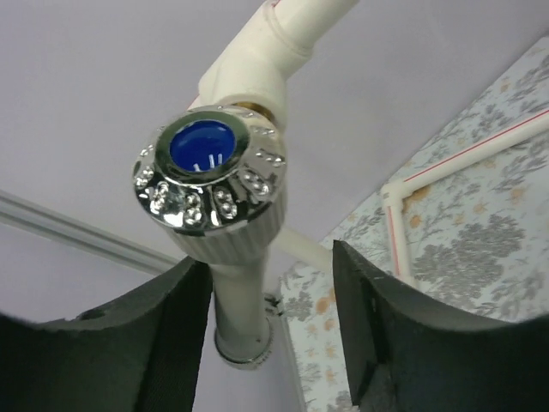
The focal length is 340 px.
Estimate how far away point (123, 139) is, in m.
0.47
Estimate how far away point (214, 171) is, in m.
0.07
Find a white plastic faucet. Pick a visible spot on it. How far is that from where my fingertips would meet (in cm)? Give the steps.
Where the fingertips would meet: at (275, 251), depth: about 14.9 cm
White plastic faucet: at (236, 257), depth: about 8.5 cm
Forward = object depth - fingertip depth = 8.5 - 14.9 = -6.4 cm
Right of the fingertips: about -0.9 cm
Down from the fingertips: about -0.7 cm
Total distance = sqrt(forward^2 + right^2 + down^2) = sqrt((-6.4)^2 + (-0.9)^2 + (-0.7)^2) = 6.5 cm
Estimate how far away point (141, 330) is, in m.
0.07
